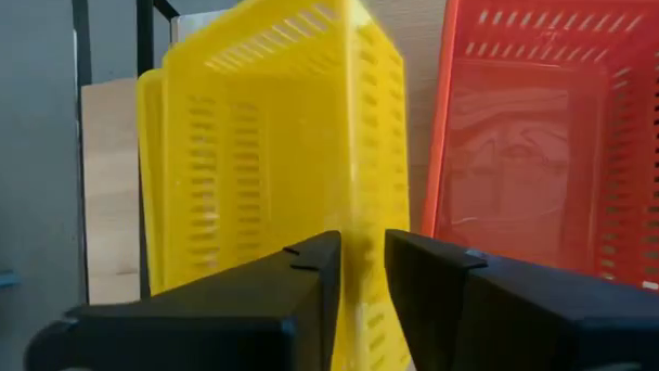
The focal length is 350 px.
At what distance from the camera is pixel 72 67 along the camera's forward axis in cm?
127.6

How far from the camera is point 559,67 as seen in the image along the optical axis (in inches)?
8.23

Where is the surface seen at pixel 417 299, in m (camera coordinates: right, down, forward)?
(0.021, 0.027, 0.082)

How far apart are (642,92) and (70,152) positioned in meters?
1.519

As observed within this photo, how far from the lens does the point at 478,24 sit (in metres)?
0.185

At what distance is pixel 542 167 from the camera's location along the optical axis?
216mm

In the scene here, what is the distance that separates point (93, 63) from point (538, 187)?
1.516 m

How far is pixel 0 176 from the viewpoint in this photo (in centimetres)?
125.2

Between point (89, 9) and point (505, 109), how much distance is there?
159.6 centimetres

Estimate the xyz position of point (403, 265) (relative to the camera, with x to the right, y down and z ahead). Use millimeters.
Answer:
(19, 20, 90)

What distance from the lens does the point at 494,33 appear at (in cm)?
19.0

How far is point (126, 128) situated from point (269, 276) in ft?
1.213

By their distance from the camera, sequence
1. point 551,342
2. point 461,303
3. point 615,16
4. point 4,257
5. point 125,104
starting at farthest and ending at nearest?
point 4,257, point 125,104, point 615,16, point 461,303, point 551,342

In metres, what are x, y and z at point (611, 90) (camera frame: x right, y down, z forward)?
(0.160, -0.054, 0.198)

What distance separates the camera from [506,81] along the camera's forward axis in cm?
21.5

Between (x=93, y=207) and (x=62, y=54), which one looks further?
(x=62, y=54)

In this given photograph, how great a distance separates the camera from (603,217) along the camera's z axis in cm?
19.7

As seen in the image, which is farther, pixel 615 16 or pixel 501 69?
pixel 501 69

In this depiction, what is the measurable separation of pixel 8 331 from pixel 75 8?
1184 mm

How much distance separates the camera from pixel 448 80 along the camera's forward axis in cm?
16.1

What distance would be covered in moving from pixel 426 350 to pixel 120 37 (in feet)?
5.047

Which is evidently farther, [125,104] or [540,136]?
[125,104]

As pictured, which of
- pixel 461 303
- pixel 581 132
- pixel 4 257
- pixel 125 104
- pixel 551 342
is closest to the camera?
pixel 551 342
